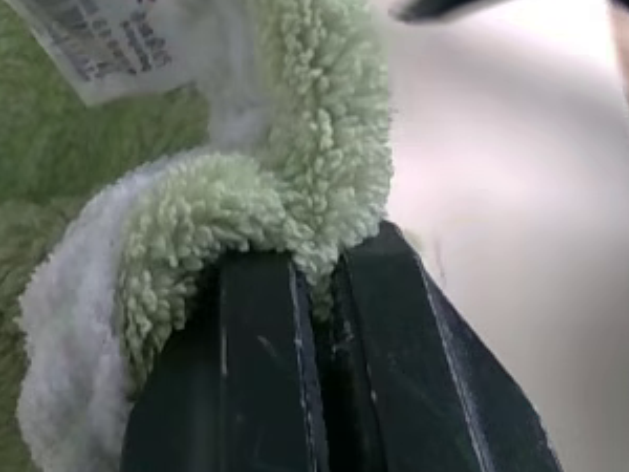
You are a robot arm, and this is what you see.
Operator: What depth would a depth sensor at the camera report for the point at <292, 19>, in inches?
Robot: 2.9 inches
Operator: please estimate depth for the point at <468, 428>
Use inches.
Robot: 2.6 inches
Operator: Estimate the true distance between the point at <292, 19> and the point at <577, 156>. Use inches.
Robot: 11.5 inches
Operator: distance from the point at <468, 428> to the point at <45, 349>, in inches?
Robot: 1.4 inches
